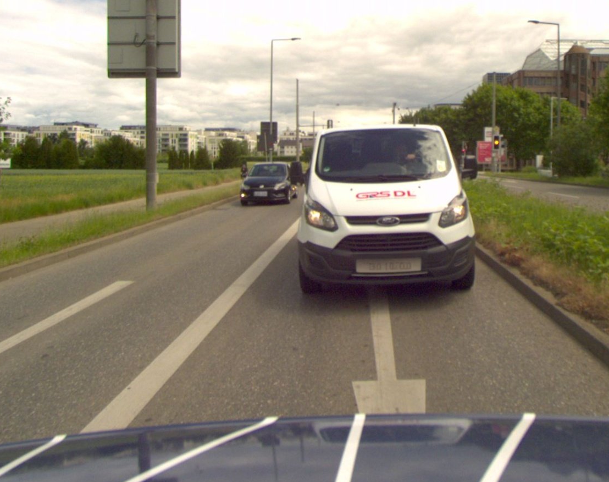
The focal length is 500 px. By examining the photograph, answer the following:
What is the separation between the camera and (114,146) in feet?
244

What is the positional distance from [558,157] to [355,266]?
2812 centimetres

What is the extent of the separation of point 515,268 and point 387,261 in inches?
73.0

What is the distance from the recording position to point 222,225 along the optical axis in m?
13.3

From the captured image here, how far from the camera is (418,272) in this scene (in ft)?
15.7

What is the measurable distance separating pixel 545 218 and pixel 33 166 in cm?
8105

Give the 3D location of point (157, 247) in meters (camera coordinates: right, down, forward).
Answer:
(-2.78, 0.07, 10.30)

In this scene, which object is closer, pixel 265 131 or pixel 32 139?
pixel 265 131

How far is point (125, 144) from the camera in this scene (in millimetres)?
75060

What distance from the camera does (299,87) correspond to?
192 ft

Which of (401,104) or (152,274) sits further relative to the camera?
(401,104)

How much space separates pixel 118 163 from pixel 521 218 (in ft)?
242

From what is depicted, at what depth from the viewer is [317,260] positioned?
504 centimetres

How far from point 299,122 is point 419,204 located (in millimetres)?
55859

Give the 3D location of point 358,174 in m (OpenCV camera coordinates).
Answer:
(0.79, -0.92, 6.84)

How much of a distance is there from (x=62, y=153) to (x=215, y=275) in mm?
77533

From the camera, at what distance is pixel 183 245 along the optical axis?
10.4 meters

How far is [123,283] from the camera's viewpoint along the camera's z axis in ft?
24.5

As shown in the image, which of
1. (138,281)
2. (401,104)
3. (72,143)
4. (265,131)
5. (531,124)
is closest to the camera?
(138,281)

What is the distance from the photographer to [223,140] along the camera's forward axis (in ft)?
238

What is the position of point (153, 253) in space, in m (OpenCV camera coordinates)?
(-2.68, 0.17, 9.70)

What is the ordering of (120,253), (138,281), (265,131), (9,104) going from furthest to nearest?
(265,131)
(9,104)
(120,253)
(138,281)

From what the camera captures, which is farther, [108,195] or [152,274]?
[108,195]
